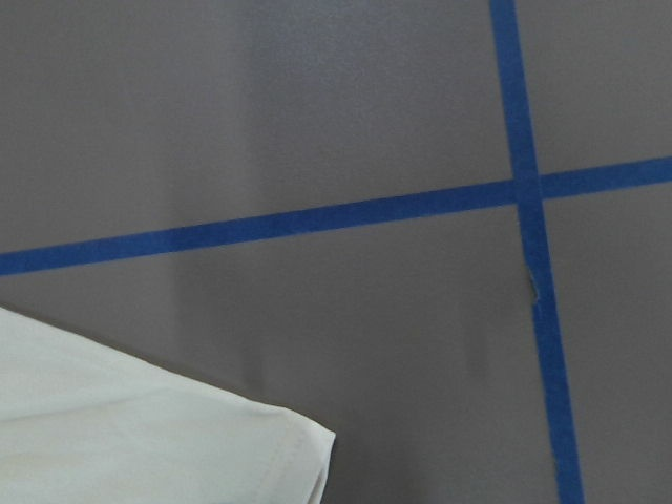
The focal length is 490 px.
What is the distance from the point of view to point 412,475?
7.83 inches

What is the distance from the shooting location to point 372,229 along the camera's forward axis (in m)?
0.20

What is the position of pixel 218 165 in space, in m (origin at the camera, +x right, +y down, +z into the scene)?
(-0.051, -0.036, 0.207)

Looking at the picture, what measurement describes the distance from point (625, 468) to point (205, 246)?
0.633 ft

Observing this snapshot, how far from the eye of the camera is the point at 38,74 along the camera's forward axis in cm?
21.5

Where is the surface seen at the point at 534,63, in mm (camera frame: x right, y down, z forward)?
(80, -75, 196)

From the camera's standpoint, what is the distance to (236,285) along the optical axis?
206 millimetres

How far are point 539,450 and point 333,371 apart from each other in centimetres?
8.8

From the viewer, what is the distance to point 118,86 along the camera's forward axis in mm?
211

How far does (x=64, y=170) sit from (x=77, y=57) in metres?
0.05

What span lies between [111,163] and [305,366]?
12.2cm

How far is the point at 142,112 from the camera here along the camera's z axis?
210 millimetres

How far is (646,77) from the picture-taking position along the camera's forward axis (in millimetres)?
192

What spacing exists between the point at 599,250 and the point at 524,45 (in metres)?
0.09

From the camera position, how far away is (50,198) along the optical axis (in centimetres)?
21.4

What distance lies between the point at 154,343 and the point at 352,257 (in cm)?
9.3

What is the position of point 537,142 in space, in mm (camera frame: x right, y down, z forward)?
(80, -44, 195)

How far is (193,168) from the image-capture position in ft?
0.68
